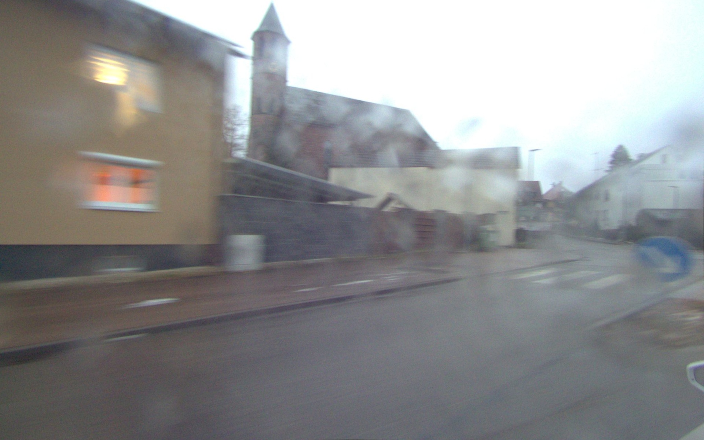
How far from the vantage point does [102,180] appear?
28.6ft

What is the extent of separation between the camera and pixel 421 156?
2794 cm

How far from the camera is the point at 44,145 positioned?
7913 millimetres

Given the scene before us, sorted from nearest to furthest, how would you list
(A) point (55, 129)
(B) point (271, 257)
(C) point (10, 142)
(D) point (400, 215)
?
(C) point (10, 142)
(A) point (55, 129)
(B) point (271, 257)
(D) point (400, 215)

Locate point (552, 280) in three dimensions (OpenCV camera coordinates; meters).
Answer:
(5.02, 1.41, 9.15)

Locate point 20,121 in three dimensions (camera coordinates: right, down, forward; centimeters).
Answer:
(-705, -205, 761)

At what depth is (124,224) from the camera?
8.99 metres

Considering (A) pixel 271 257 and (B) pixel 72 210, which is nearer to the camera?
(B) pixel 72 210

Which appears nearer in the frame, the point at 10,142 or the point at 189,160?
the point at 10,142

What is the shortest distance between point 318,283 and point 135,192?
5358 mm

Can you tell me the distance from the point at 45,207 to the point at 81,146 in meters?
1.51

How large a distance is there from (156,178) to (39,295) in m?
3.52

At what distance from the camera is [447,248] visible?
16917 millimetres

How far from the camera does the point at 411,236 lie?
15969 mm

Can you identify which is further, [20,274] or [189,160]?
[189,160]

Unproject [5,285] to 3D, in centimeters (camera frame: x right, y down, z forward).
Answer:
(-681, 117, 704)

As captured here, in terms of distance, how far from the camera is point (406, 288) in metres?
8.39

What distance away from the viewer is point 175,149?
9.77m

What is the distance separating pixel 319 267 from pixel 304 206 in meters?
2.38

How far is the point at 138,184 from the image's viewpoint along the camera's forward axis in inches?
361

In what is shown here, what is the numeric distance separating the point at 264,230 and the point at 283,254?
100 centimetres

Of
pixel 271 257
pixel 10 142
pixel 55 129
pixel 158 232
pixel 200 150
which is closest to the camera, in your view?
pixel 10 142

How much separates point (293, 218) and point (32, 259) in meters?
6.35
